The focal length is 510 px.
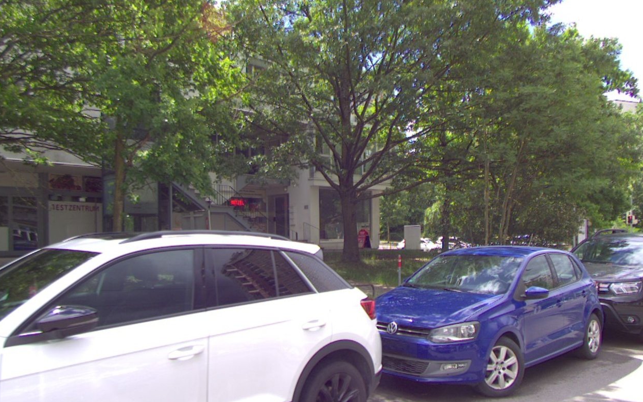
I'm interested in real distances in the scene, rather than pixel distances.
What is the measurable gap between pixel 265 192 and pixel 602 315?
931 inches

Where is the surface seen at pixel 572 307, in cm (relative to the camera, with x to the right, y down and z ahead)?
(298, 123, 613)

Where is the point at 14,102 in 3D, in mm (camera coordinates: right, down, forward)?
(-4786, -1475, 7882)

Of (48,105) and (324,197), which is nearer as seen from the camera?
(48,105)

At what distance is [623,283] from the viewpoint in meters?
7.72

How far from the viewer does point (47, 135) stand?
9.72 meters

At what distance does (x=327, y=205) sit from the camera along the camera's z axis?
3357 centimetres

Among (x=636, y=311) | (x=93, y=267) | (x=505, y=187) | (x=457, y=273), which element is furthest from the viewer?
(x=505, y=187)

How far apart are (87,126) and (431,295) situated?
872cm

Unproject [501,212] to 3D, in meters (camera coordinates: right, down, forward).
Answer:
(5.09, 0.34, 14.74)

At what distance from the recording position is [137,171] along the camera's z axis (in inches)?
347

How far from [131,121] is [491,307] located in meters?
6.26

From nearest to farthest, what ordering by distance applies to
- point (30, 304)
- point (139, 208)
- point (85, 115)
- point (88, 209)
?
point (30, 304) < point (85, 115) < point (139, 208) < point (88, 209)

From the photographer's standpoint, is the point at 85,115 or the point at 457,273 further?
the point at 85,115

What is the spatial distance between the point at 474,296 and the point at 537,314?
819 millimetres

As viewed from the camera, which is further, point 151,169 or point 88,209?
point 88,209

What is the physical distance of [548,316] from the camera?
5.67 meters

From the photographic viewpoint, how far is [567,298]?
606cm

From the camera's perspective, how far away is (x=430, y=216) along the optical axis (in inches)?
663

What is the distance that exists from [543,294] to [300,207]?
877 inches

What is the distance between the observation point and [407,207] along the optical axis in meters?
57.9

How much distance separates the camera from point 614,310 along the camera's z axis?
22.9ft

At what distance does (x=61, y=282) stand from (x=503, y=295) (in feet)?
13.9
